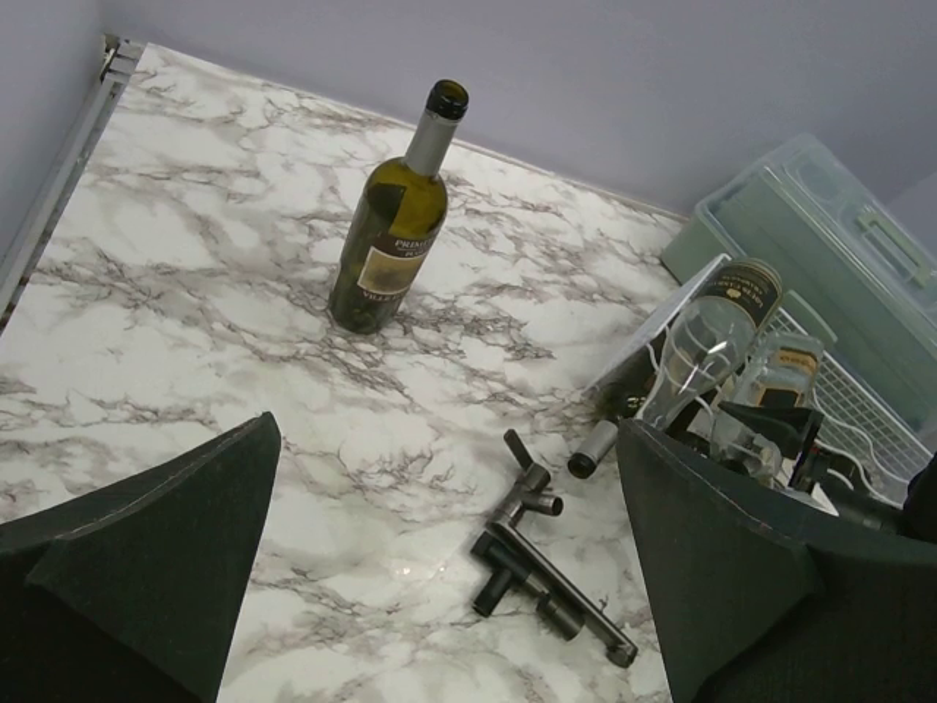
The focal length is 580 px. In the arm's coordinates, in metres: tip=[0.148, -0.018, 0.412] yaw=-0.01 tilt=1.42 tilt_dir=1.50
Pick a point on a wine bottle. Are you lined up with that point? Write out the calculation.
Wine bottle: at (398, 218)
Spot straight below the gripper: (276, 614)
Gap right in the picture ≈ 0.030 m
Gap up in the picture ≈ 0.285 m
Picture right, in the arm's axes = (cos(yaw), sin(yaw)) = (cos(-0.01), sin(-0.01)) = (1.000, -0.010)
Picture up, in the arm's axes = (-sin(yaw), cos(yaw)) = (0.010, 1.000)
Move = gap right × picture right + gap up × picture up = 0.030 × (1.000, -0.010) + 0.285 × (0.010, 1.000) = (0.033, 0.285) m
Target = tip + move = (0.148, -0.018) + (0.033, 0.285) = (0.181, 0.267) m
Distance to move = √(0.033² + 0.285²) = 0.287 m
Lined up (within 0.02 m)? 0.287 ≥ 0.02, so no
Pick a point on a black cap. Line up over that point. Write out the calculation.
Black cap: at (447, 101)
Spot straight below the gripper: (276, 614)
Gap right in the picture ≈ 0.033 m
Gap up in the picture ≈ 0.301 m
Picture right, in the arm's axes = (cos(yaw), sin(yaw)) = (cos(-0.01), sin(-0.01)) = (1.000, -0.010)
Picture up, in the arm's axes = (-sin(yaw), cos(yaw)) = (0.010, 1.000)
Move = gap right × picture right + gap up × picture up = 0.033 × (1.000, -0.010) + 0.301 × (0.010, 1.000) = (0.036, 0.301) m
Target = tip + move = (0.148, -0.018) + (0.036, 0.301) = (0.184, 0.283) m
Distance to move = √(0.036² + 0.301²) = 0.303 m
Lined up before moving (within 0.02 m)? 0.303 ≥ 0.02, so no
